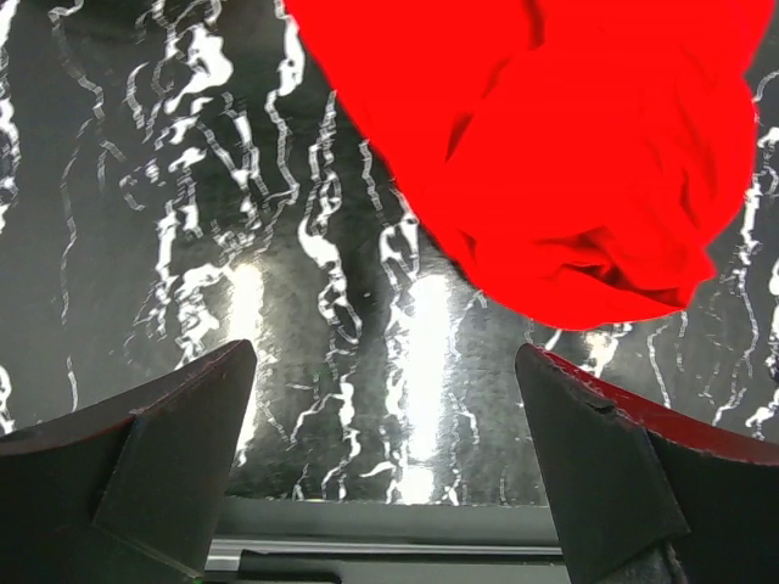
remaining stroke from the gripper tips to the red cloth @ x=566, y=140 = 19.5 centimeters.
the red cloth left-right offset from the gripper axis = 11.5 centimeters to the right.
